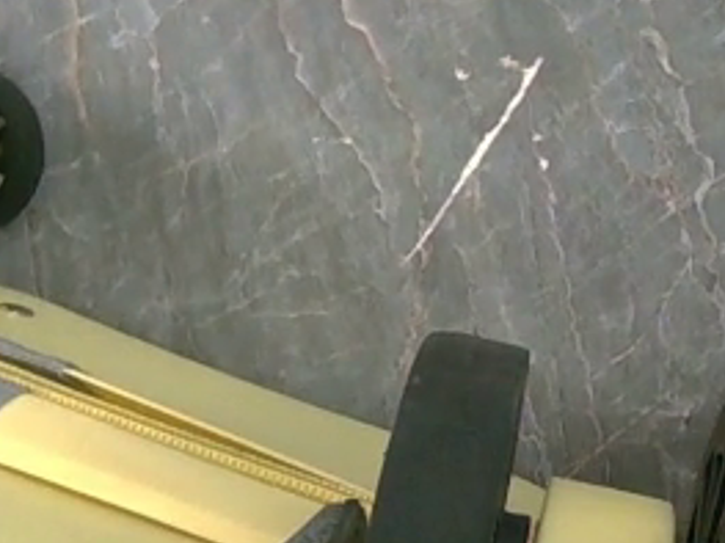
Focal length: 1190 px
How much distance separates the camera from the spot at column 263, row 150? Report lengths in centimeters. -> roughly 37 centimetres
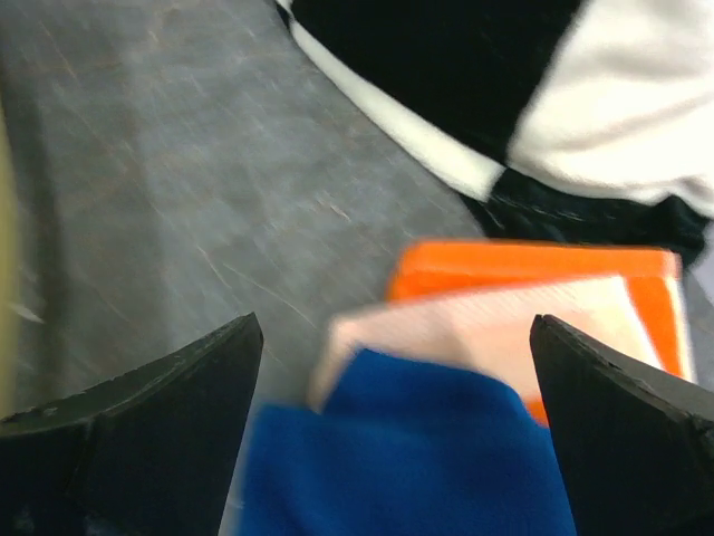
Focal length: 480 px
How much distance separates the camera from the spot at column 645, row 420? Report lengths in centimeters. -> roughly 8 centimetres
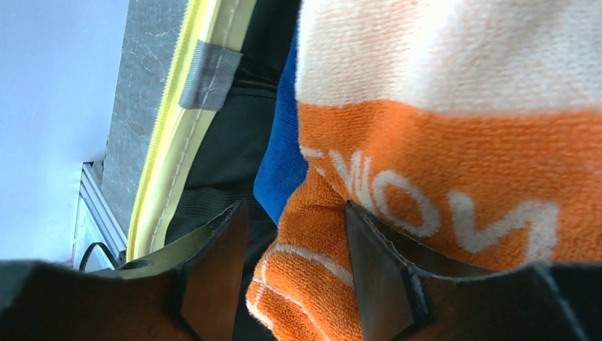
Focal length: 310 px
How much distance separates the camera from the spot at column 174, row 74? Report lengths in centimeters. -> roughly 13 centimetres
